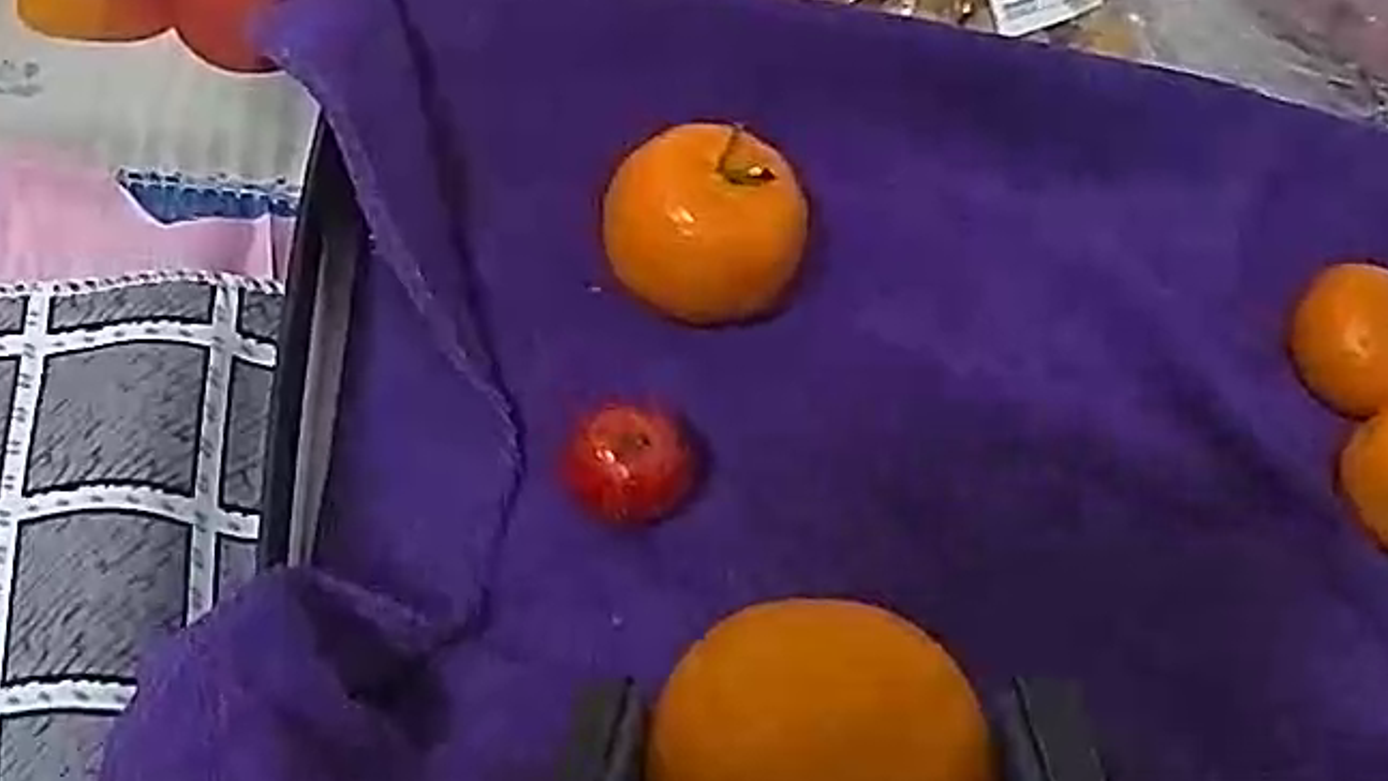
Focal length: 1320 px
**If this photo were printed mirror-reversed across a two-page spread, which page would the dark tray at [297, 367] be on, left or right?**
Right.

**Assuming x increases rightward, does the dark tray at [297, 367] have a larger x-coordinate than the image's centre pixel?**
No.

